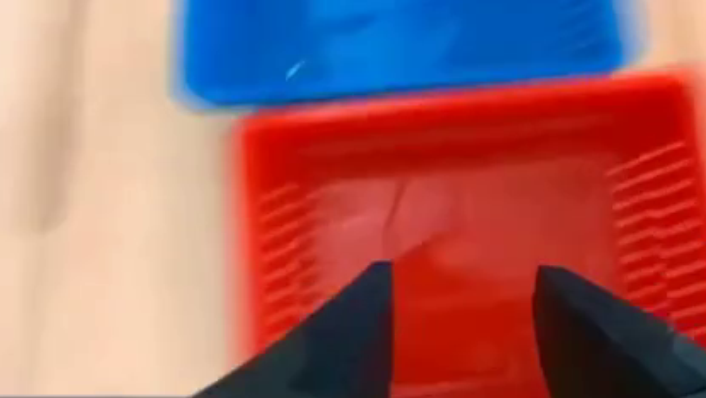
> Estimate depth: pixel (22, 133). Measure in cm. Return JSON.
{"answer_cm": 32.6}
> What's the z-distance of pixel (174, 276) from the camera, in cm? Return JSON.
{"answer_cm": 30.2}
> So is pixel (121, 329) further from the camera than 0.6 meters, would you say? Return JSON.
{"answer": false}
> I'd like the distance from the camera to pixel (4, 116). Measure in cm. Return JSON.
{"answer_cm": 33.0}
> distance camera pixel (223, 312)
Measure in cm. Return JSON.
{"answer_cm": 29.6}
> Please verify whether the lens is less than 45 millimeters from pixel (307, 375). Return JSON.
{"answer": false}
